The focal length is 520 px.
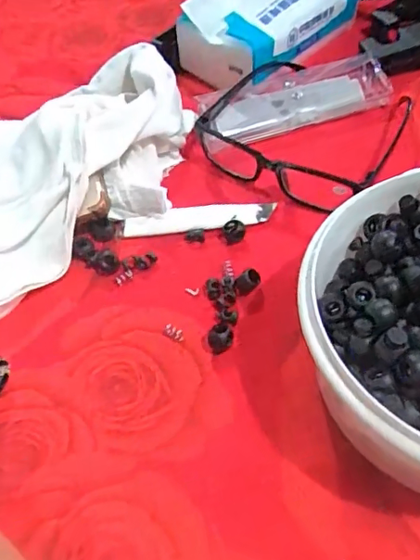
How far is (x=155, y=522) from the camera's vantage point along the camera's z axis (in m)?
0.254

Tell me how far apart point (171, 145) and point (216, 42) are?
0.112 meters

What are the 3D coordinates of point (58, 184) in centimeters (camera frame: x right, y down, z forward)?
(-10.1, -6.4, 34.8)

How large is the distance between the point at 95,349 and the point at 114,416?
4.6 centimetres

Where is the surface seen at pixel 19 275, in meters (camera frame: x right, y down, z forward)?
(-0.118, -0.003, 0.325)

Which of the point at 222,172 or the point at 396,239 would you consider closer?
the point at 396,239

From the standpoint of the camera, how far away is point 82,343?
320 millimetres

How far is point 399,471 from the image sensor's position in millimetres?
247

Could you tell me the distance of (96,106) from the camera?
374 mm

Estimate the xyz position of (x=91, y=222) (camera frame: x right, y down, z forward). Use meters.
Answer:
(-0.083, -0.040, 0.364)

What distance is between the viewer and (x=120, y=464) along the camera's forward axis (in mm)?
273

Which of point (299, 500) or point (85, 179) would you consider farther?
point (85, 179)

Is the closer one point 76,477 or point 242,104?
point 76,477

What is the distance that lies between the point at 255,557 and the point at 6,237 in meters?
0.237

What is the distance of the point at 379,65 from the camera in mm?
436

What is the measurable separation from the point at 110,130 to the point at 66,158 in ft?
0.145

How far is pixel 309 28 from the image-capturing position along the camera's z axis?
1.485 ft

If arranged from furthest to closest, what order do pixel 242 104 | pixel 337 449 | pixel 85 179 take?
pixel 242 104, pixel 85 179, pixel 337 449

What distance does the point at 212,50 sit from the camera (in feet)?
1.446

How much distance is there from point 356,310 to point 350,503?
0.094 meters

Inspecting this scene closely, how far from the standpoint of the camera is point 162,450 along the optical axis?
27.6 cm

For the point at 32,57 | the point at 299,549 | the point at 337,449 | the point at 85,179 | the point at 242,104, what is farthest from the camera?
the point at 32,57

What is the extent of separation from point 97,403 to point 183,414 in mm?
49
